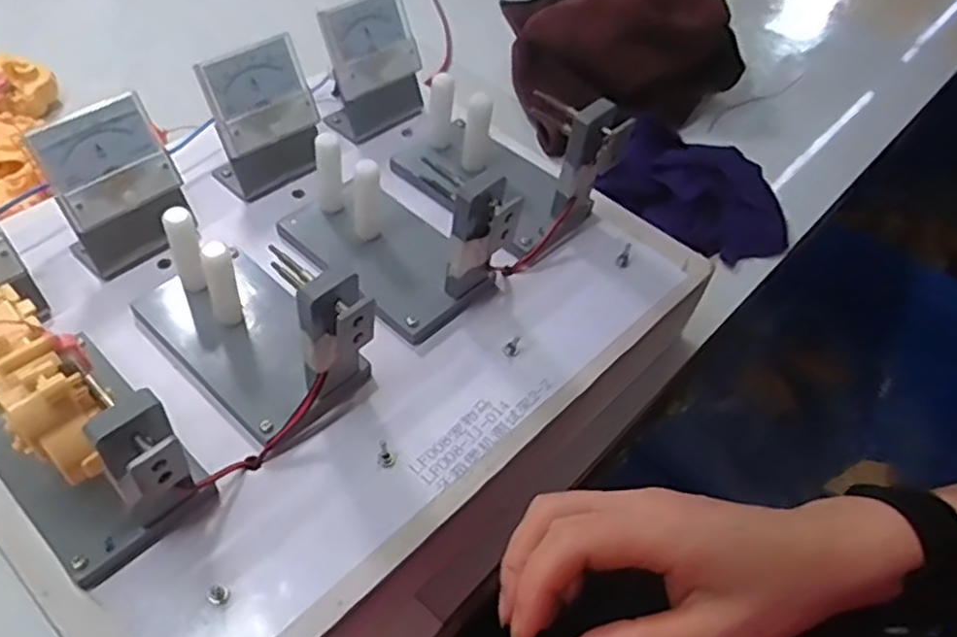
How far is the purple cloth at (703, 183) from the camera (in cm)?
58.0
